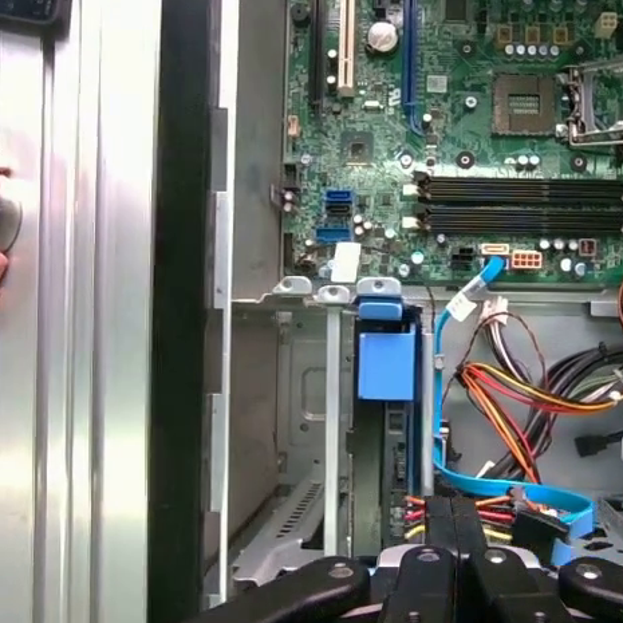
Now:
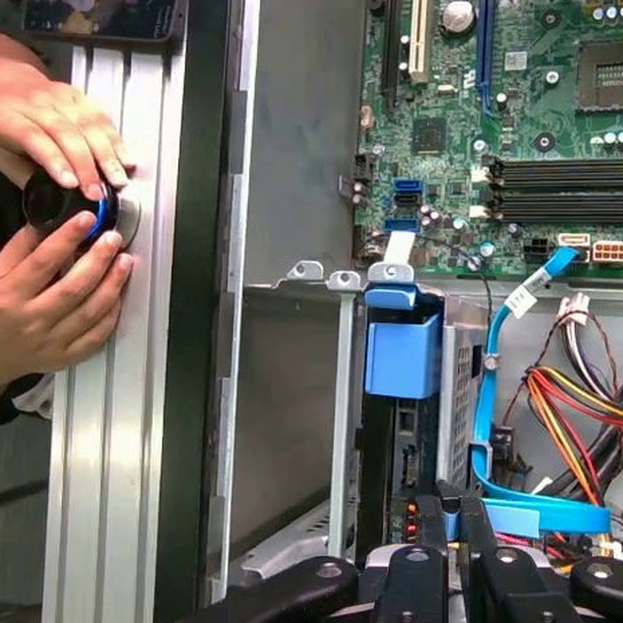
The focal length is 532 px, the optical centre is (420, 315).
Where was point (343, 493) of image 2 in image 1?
[336, 492]
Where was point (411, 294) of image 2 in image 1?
[399, 305]
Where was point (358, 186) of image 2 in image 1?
[289, 195]
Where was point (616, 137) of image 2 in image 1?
[528, 159]
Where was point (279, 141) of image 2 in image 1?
hidden
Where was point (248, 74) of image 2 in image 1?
[228, 91]
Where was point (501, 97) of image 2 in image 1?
[427, 116]
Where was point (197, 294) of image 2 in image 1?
[184, 311]
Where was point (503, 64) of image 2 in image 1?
[425, 86]
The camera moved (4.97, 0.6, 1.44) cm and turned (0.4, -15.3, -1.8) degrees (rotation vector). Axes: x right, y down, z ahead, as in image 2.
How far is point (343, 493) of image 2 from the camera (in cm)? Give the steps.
Match in image 1: (336, 492)
Lens distortion: small
Corrected for the turn = (336, 492) rotated by (-0.4, 15.3, 1.8) degrees = (473, 494)
Parallax in x = 473 - 343 = 130 px
Pixels from centre = 473 - 420 = 53 px
Depth = (focal length * move right - pixels from centre * move ahead) / parallax = (532 * 4.97 - 53 * 1.44) / 130 = (2644.04 - 76.32) / 130 = 2567.72 / 130 = 19.8 cm
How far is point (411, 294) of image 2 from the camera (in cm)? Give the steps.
Match in image 1: (399, 305)
Lens distortion: small
Corrected for the turn = (399, 305) rotated by (-0.4, 15.3, 1.8) degrees = (543, 310)
Parallax in x = 543 - 411 = 132 px
Pixels from centre = 543 - 420 = 123 px
Depth = (focal length * move right - pixels from centre * move ahead) / parallax = (532 * 4.97 - 123 * 1.44) / 132 = (2644.04 - 177.12) / 132 = 2466.92 / 132 = 18.7 cm
